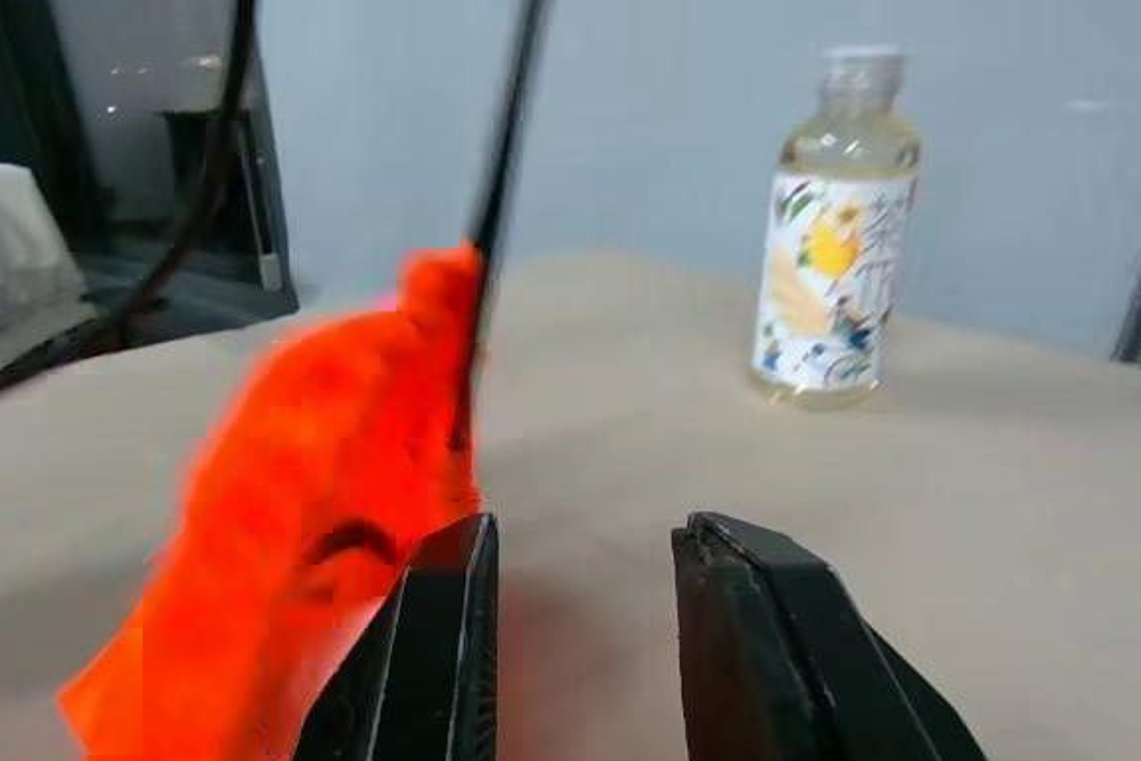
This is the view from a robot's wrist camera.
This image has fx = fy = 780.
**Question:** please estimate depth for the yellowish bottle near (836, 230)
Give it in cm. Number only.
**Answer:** 37.3

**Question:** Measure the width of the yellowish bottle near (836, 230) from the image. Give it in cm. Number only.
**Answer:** 6.5

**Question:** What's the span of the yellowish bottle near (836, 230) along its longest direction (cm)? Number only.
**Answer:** 17.3

